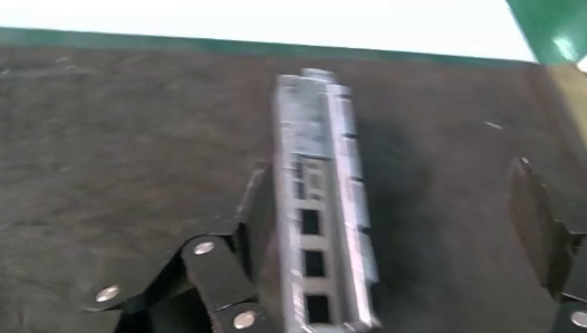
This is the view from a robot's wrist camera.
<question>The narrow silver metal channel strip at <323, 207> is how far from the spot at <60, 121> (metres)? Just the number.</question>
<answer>0.121</answer>
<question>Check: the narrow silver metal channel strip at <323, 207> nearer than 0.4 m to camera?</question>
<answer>Yes</answer>
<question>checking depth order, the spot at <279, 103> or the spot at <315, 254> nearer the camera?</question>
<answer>spot at <315, 254></answer>
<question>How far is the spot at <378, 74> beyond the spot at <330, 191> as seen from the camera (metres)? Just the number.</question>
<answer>0.082</answer>
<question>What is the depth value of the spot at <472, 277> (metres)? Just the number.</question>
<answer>0.252</answer>
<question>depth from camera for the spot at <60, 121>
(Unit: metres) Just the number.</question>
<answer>0.228</answer>
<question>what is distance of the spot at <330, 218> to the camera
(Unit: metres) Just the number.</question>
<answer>0.218</answer>
